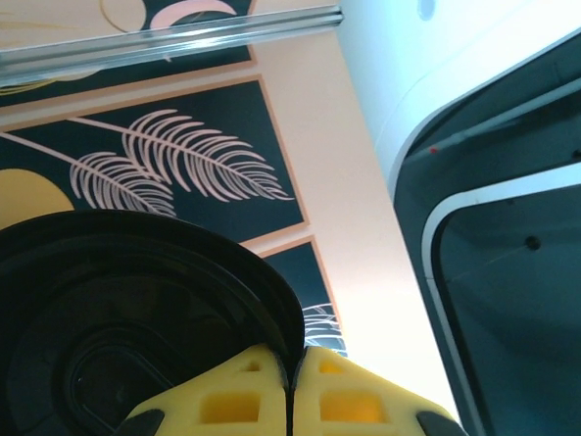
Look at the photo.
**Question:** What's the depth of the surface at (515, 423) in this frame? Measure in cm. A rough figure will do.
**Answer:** That's 243 centimetres.

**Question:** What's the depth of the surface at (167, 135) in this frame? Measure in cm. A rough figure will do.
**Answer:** That's 75 centimetres.

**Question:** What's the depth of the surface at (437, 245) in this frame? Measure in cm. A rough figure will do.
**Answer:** That's 252 centimetres.

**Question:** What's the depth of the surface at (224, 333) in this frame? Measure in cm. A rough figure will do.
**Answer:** That's 9 centimetres.

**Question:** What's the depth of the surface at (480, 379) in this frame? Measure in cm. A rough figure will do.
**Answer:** That's 255 centimetres.

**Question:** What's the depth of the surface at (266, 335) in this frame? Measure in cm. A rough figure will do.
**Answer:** That's 9 centimetres.

